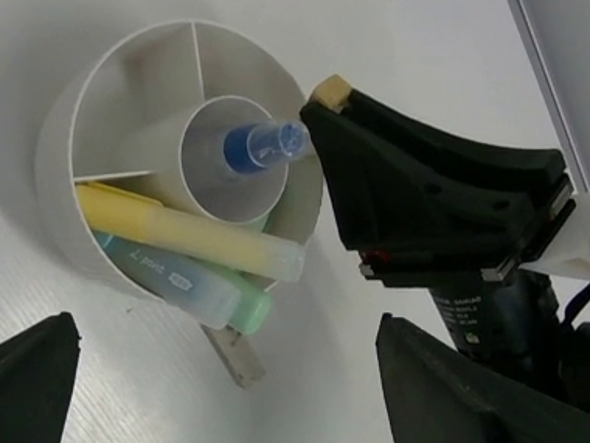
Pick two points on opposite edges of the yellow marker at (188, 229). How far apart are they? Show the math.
True size ≈ 1.8 cm
Edge pixels: (182, 253), (192, 215)
Size in pixels = √((192 − 182)² + (253 − 215)²) = 39 px
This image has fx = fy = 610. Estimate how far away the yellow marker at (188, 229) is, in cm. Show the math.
Depth = focal length × true size ÷ size in pixels = 610 × 1.8 ÷ 39 = 28.2 cm
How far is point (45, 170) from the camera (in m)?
0.30
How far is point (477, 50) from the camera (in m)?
0.56
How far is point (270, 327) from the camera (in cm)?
44.3
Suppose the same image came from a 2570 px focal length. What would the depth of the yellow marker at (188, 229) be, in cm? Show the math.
Depth = focal length × true size ÷ size in pixels = 2570 × 1.8 ÷ 39 = 118.6 cm
